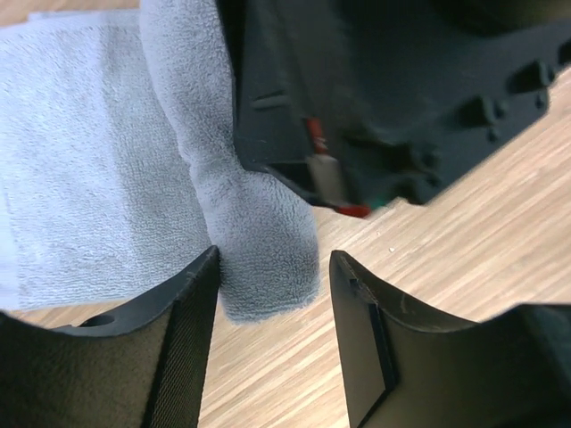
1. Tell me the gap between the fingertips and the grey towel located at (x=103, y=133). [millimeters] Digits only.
112
